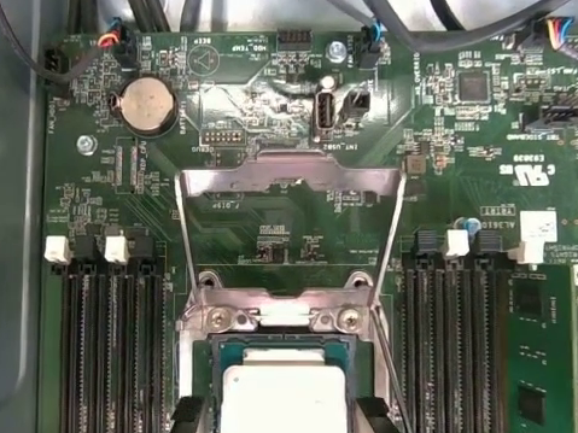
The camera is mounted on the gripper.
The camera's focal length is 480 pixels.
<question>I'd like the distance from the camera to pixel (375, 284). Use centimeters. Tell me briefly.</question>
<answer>Estimated at 17.7 cm.</answer>
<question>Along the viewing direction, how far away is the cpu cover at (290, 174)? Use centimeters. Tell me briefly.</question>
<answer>Around 17.8 cm.</answer>
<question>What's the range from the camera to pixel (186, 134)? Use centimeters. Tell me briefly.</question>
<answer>It's roughly 17.9 cm from the lens.</answer>
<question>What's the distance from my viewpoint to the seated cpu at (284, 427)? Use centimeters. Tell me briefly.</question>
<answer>Somewhere near 16.3 cm.</answer>
